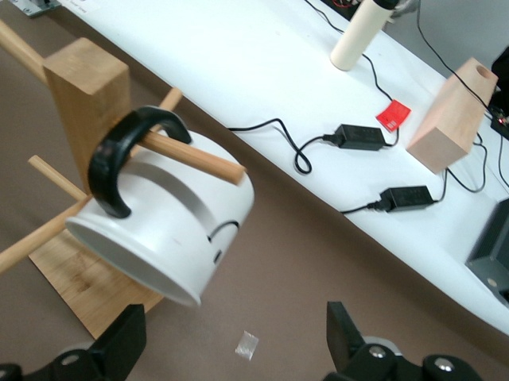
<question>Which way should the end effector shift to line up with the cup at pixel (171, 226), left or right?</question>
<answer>left</answer>
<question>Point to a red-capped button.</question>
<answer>red-capped button not found</answer>
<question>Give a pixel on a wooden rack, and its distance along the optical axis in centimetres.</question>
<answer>(83, 82), 13.7 centimetres</answer>
